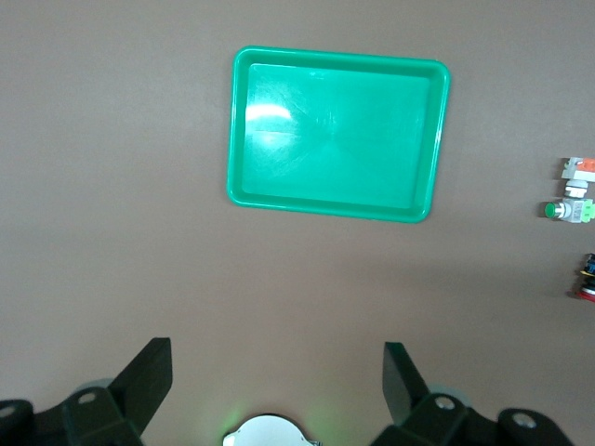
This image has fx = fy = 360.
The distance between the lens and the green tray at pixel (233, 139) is 23 inches.
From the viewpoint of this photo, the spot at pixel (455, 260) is 25 inches away.
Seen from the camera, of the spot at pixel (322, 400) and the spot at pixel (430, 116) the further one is the spot at pixel (322, 400).
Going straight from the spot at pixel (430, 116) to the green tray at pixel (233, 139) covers 13 inches.
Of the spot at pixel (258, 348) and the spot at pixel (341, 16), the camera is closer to the spot at pixel (341, 16).
